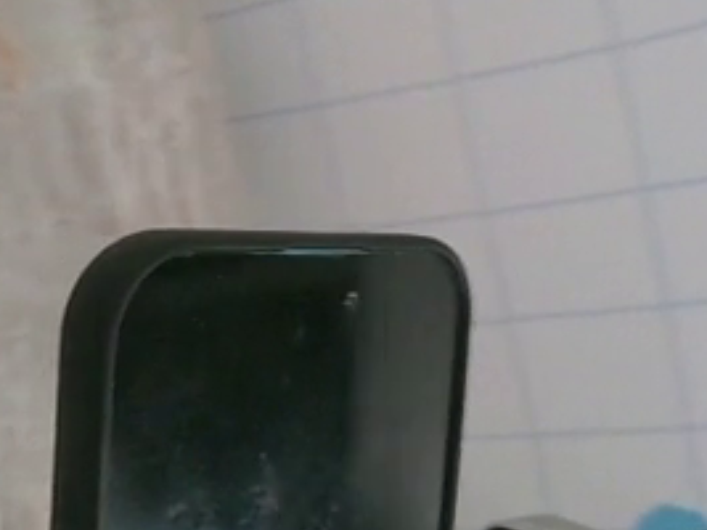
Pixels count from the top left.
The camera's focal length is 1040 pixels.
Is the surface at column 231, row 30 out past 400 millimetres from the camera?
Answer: yes
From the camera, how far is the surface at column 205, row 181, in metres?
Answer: ~0.55 metres
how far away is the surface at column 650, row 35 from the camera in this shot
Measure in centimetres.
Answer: ~56 centimetres
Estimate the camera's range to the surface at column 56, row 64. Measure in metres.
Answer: ~0.45 metres
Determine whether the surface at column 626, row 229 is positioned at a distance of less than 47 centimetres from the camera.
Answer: no
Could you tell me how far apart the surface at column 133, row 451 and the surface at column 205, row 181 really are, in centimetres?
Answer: ~43 centimetres
